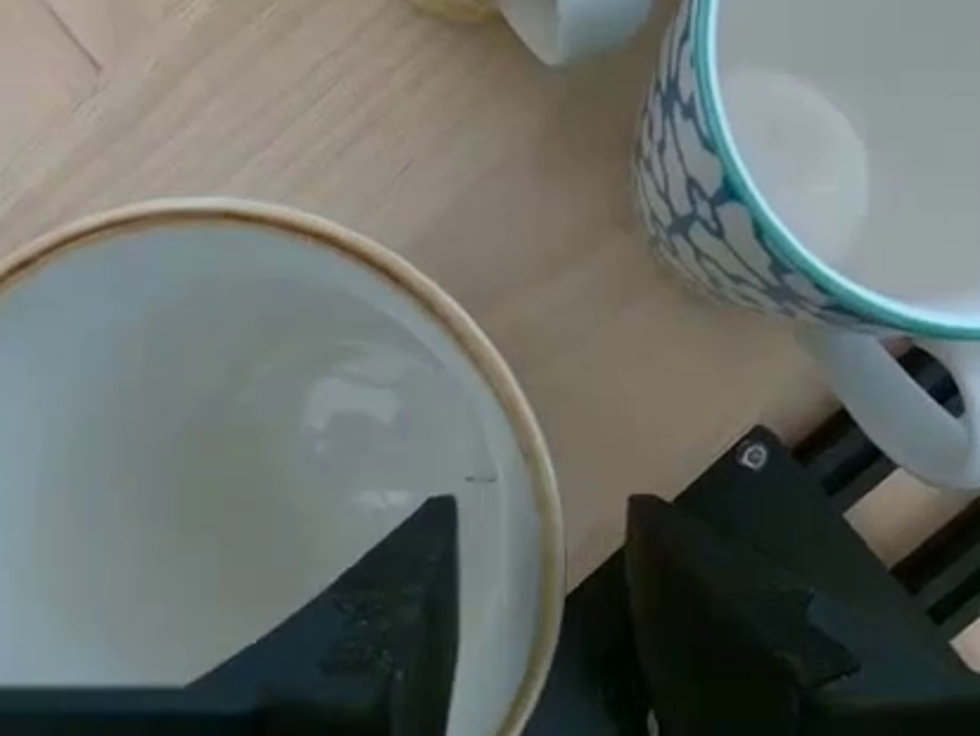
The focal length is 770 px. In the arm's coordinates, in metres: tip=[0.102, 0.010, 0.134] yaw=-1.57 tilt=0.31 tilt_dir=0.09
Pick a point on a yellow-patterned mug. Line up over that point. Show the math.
Yellow-patterned mug: at (575, 3)
Going straight down, the gripper lands at: (529, 440)
Error right in the picture ≈ 0.004 m
Error up in the picture ≈ 0.082 m
Picture right, in the arm's axes = (cos(yaw), sin(yaw)) = (cos(-1.57), sin(-1.57)) = (0.001, -1.000)
Picture up, in the arm's axes = (-sin(yaw), cos(yaw)) = (1.000, 0.001)
Move = error right · picture right + error up · picture up = 0.004 · (0.001, -1.000) + 0.082 · (1.000, 0.001) = (0.082, -0.004) m
New position = tip + move = (0.102, 0.010) + (0.082, -0.004) = (0.184, 0.006) m
Distance to move = √(0.082² + (-0.004)²) = 0.082 m
Lined up before the move (within 0.02 m)? 0.082 ≥ 0.02, so no
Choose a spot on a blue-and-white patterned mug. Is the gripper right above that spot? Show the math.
Blue-and-white patterned mug: at (841, 124)
Going straight down, the gripper lands at: (529, 440)
Error right in the picture ≈ 0.085 m
Error up in the picture ≈ 0.088 m
Picture right, in the arm's axes = (cos(yaw), sin(yaw)) = (cos(-1.57), sin(-1.57)) = (0.001, -1.000)
Picture up, in the arm's axes = (-sin(yaw), cos(yaw)) = (1.000, 0.001)
Move = error right · picture right + error up · picture up = 0.085 · (0.001, -1.000) + 0.088 · (1.000, 0.001) = (0.088, -0.085) m
New position = tip + move = (0.102, 0.010) + (0.088, -0.085) = (0.190, -0.075) m
Distance to move = √(0.088² + (-0.085)²) = 0.122 m
Lined up (within 0.02 m)? 0.122 ≥ 0.02, so no
